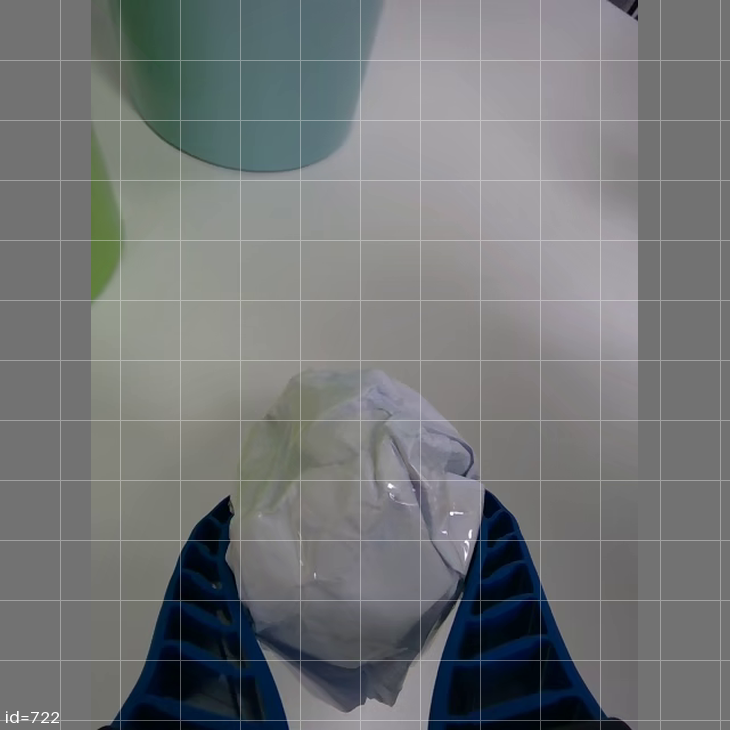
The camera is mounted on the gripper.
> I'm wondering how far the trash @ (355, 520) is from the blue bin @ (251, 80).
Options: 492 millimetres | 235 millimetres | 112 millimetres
235 millimetres
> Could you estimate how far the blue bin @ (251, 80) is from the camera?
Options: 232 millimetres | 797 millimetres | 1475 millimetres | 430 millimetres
232 millimetres
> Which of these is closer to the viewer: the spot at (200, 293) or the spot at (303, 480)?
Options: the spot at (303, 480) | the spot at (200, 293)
the spot at (303, 480)
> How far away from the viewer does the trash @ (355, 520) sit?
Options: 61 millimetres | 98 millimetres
98 millimetres
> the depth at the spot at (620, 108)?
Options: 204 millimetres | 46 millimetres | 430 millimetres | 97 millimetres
430 millimetres
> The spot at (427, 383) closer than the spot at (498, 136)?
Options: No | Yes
Yes
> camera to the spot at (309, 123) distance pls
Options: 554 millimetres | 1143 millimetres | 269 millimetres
269 millimetres
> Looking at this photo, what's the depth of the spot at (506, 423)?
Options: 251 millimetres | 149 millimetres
251 millimetres
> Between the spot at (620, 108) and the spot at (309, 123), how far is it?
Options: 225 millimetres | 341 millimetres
341 millimetres
